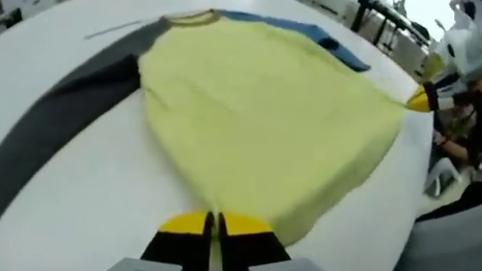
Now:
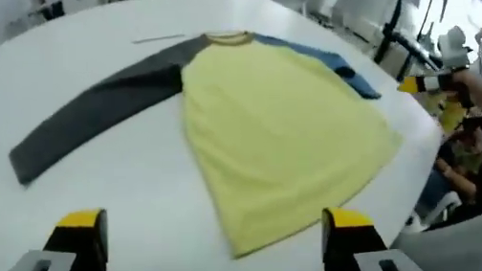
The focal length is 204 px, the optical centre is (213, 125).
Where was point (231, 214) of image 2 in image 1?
hidden
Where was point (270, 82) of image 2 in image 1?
[247, 62]
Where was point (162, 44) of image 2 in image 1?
[116, 35]
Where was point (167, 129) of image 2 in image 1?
[128, 139]
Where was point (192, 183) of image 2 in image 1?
[169, 209]
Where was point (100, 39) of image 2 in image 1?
[52, 41]
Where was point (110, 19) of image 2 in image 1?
[63, 17]
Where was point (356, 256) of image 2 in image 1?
on the gripper
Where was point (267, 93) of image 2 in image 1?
[246, 75]
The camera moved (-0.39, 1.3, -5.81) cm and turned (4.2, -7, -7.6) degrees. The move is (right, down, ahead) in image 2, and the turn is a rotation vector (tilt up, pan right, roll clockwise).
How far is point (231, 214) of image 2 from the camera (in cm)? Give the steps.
Same point in image 1: hidden, so can't triangulate
Depth ≈ 18.1 cm
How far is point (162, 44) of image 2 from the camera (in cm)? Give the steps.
Same point in image 1: (116, 35)
Lens distortion: too large to triangulate
Depth ≈ 42.3 cm
